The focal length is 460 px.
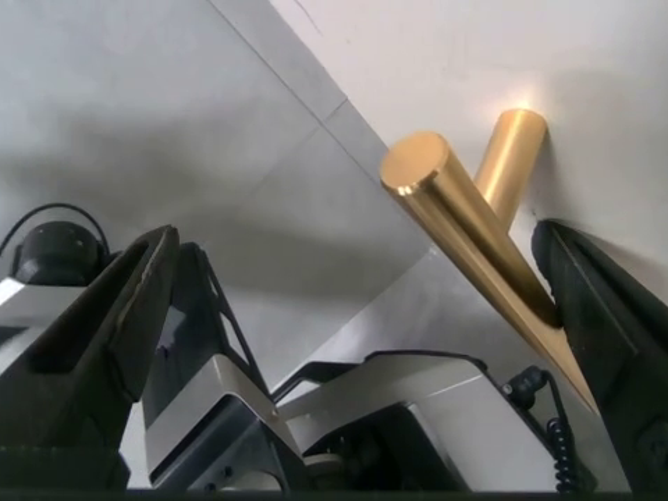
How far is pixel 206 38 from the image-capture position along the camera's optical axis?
0.544 m

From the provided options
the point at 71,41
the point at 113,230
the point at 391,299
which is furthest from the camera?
the point at 391,299

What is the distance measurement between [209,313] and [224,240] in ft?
0.665

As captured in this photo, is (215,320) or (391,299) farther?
(391,299)

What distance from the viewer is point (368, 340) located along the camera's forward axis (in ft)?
3.114

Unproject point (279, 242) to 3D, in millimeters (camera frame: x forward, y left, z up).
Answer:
(783, 94, 13)

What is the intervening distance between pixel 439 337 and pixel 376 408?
25.0 cm

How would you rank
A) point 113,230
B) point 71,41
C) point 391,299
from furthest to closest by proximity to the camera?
point 391,299 > point 113,230 > point 71,41

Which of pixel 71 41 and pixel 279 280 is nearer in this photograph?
pixel 71 41

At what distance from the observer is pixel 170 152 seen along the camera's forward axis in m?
0.617

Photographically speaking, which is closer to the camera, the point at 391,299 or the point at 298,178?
the point at 298,178

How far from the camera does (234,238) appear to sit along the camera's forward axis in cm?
74.7

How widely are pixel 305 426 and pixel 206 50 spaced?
0.529m

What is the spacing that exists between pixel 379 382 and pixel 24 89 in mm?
579

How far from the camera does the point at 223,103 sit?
59.9cm

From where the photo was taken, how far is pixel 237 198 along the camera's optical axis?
0.700m

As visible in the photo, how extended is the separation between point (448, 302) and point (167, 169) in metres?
0.551

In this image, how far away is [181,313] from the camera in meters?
0.580

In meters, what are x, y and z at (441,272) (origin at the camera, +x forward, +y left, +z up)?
(0.919, -0.214, -0.043)

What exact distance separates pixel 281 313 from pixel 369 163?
13.74 inches

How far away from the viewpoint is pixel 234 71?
1.895 feet

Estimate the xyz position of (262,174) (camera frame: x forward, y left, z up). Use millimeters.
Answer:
(687, 107, 113)

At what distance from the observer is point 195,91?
57.8 centimetres
